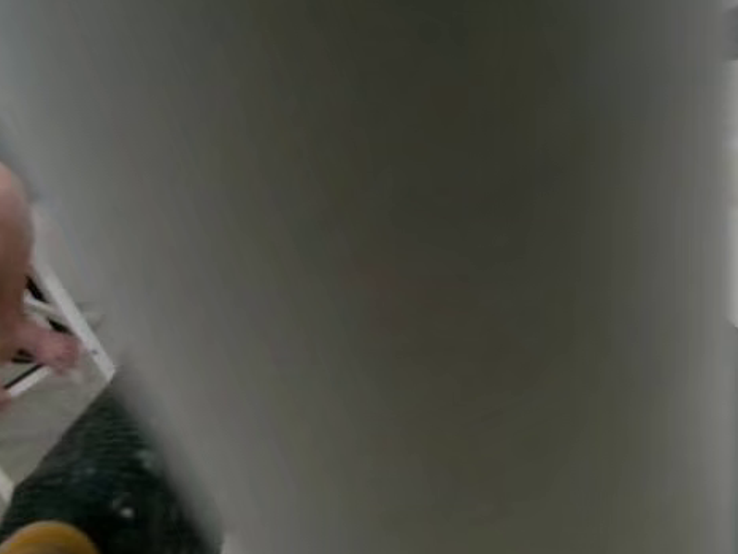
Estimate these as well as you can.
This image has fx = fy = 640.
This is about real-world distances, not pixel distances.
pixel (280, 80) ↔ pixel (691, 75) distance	1.1 inches.
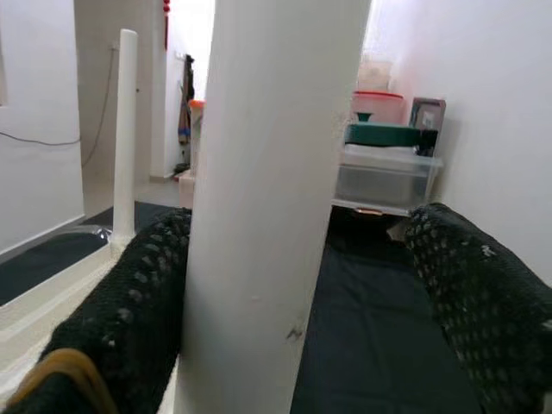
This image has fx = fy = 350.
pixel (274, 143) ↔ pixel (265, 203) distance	0.4 inches.
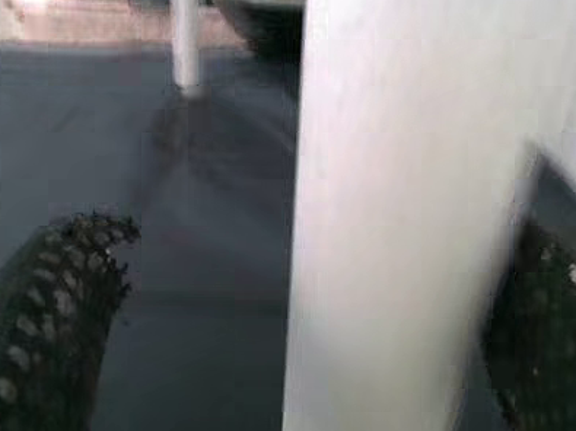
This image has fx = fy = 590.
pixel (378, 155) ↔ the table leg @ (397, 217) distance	0.3 inches.
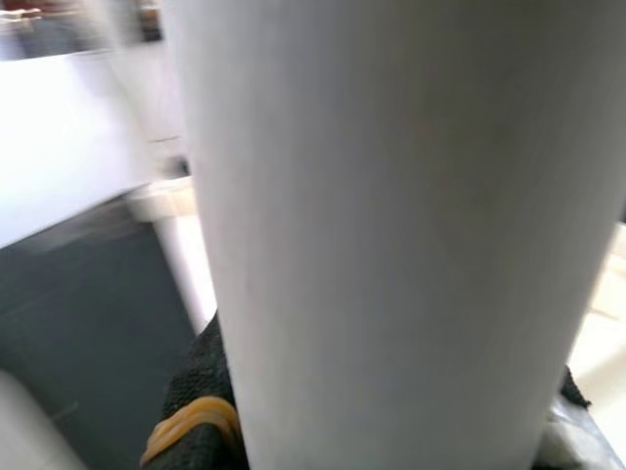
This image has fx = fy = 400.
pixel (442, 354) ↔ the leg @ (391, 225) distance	0.8 inches.
